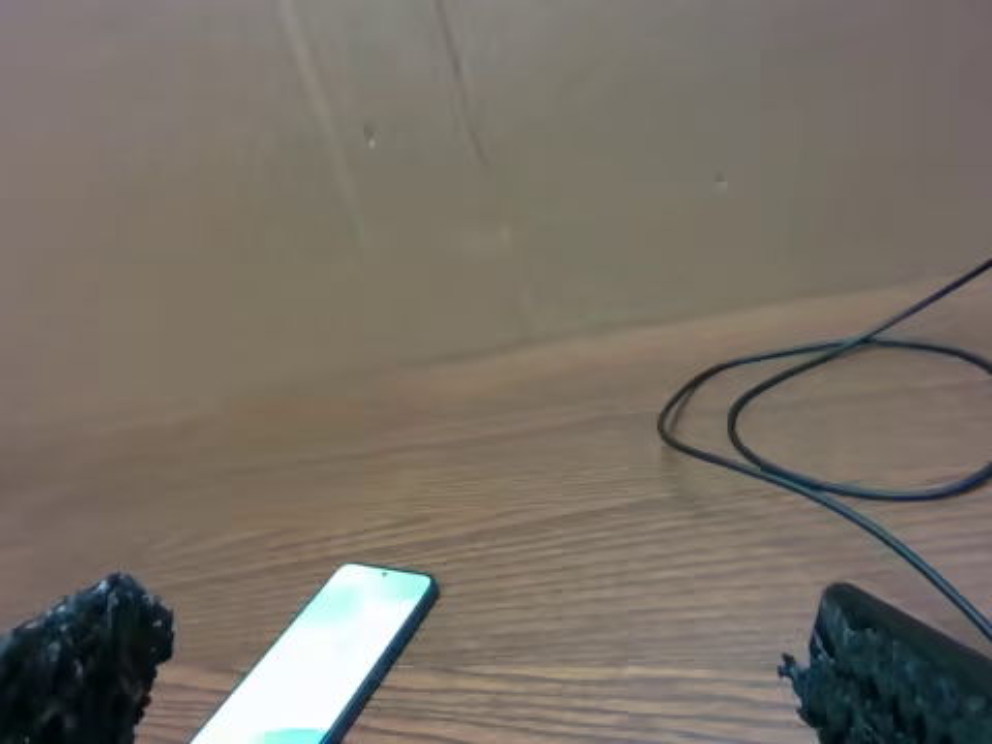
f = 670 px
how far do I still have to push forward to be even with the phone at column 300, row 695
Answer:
16.4 centimetres
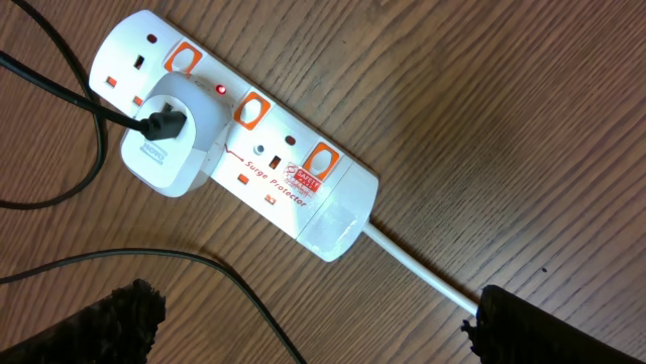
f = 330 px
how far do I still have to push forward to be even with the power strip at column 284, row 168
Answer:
12.2 centimetres
